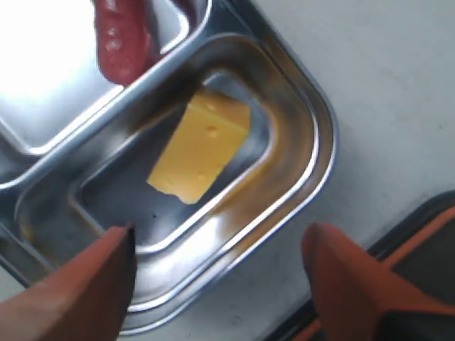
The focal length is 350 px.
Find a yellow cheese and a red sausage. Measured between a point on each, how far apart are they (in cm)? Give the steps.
Yellow cheese: at (212, 131), depth ~ 17.0 cm
Red sausage: at (126, 47), depth ~ 18.1 cm
Difference in the image plane ~ 6.2 cm
Depth difference = 18.1 - 17.0 = 1.1 cm
Straight-line distance = sqrt(difference in the image plane**2 + depth difference**2) = sqrt(6.2**2 + 1.1**2) = 6.3 cm
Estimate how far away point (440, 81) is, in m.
0.22
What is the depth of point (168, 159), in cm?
18.5
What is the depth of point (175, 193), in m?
0.20
